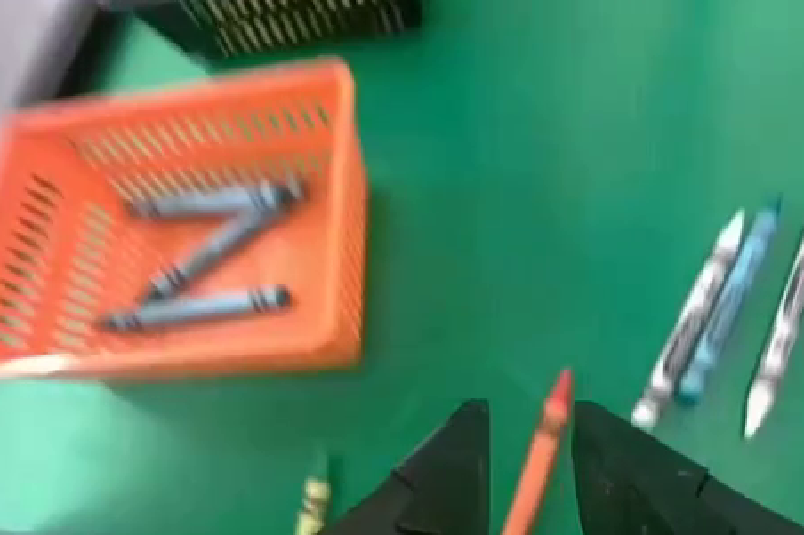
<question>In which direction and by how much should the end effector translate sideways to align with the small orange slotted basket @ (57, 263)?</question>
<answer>I'd say 19.2 centimeters left.</answer>
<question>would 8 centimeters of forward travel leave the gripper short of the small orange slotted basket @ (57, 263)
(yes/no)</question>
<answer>yes</answer>
